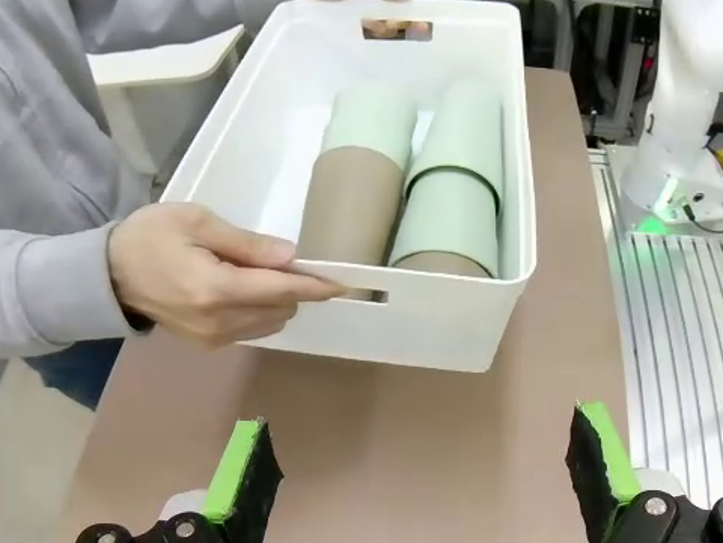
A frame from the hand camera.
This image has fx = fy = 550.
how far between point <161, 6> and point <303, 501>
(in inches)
Estimated: 22.2in.
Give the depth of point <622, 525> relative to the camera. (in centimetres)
I'd say 8.2cm.
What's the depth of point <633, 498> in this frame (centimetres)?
About 8.9cm from the camera.
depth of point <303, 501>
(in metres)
Somewhere near 0.507m.
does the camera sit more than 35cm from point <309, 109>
Yes.
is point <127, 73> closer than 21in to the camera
No.
